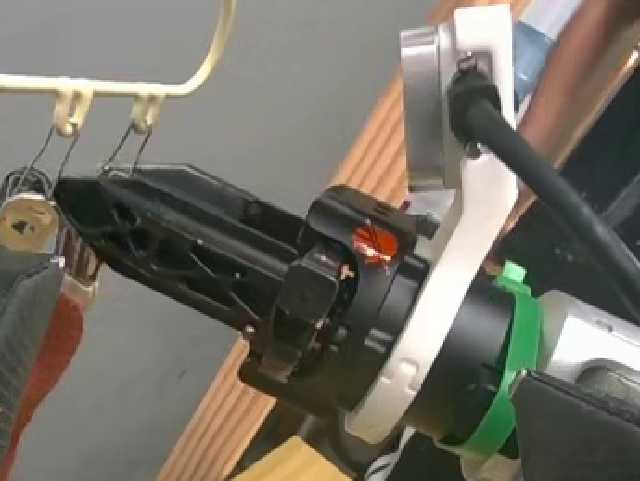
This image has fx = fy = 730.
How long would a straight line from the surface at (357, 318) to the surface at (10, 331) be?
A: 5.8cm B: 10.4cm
B: 10.4cm
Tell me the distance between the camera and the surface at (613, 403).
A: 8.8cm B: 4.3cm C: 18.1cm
A: 8.8cm
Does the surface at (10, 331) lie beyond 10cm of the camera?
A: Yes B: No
B: No
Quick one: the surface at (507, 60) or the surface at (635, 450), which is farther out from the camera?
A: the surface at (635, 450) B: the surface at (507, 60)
B: the surface at (507, 60)
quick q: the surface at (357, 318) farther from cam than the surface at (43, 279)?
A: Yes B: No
A: Yes
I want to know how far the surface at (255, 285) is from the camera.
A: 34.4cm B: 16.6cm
B: 16.6cm
